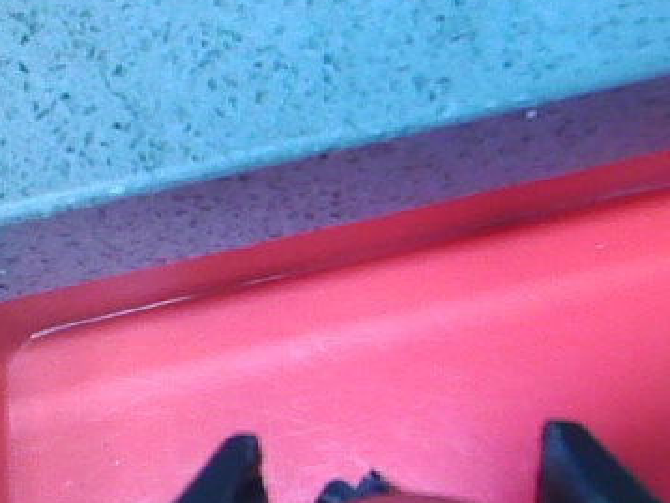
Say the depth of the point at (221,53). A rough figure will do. 18 cm
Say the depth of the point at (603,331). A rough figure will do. 24 cm
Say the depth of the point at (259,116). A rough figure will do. 18 cm
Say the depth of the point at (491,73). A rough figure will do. 17 cm
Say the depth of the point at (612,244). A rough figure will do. 25 cm
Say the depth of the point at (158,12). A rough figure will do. 19 cm
